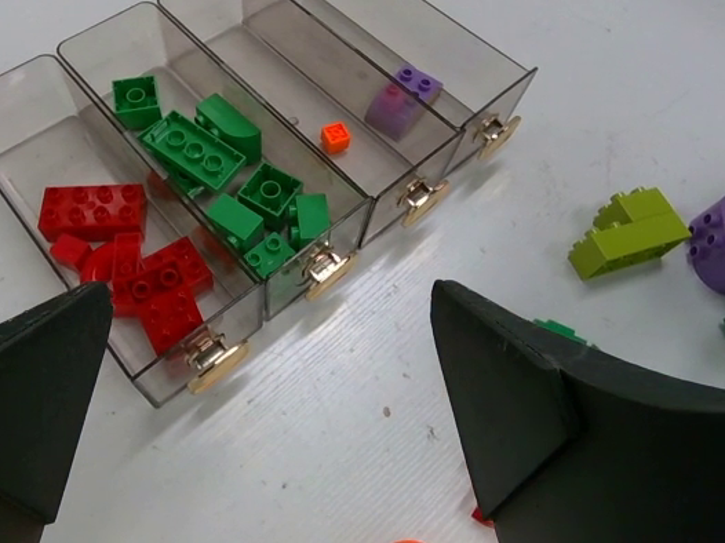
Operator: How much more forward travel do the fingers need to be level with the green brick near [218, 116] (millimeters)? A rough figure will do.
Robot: 211 millimeters
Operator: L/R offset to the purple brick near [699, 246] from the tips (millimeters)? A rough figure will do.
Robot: 282 millimeters right
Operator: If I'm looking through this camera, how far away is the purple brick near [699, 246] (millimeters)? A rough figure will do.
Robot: 357 millimeters
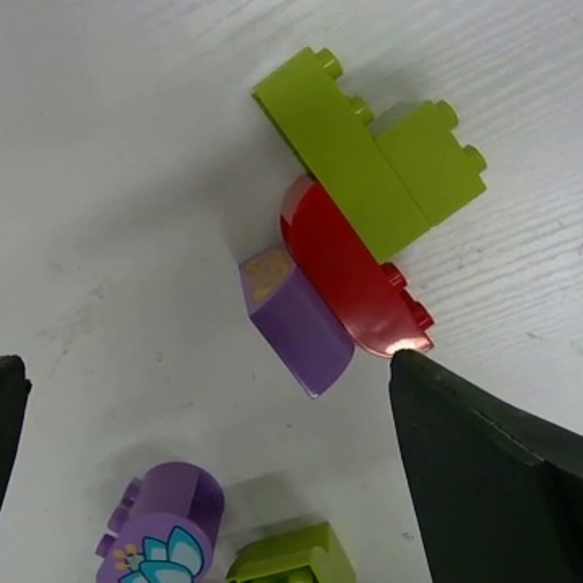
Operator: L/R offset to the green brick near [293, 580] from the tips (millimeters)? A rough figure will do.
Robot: 29 millimeters right
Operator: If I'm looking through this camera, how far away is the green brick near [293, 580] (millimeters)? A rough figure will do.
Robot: 238 millimeters
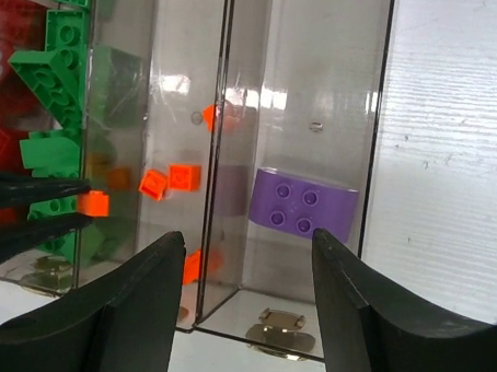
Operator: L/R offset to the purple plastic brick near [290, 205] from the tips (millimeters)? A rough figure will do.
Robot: 21 millimeters right
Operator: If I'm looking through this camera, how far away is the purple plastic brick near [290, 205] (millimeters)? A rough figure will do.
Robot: 246 millimeters
